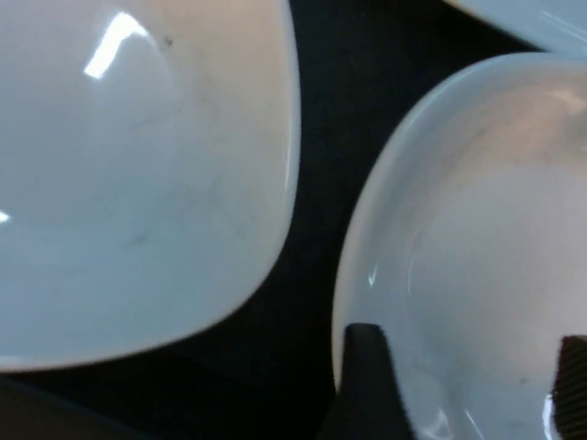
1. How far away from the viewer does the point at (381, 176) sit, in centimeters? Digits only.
15.0
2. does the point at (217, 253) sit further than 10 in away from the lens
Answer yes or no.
no
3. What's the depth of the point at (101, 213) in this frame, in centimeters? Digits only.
15.2
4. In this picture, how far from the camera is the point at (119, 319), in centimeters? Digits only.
14.2
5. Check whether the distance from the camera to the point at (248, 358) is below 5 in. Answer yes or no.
no
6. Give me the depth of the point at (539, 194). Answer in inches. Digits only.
6.8
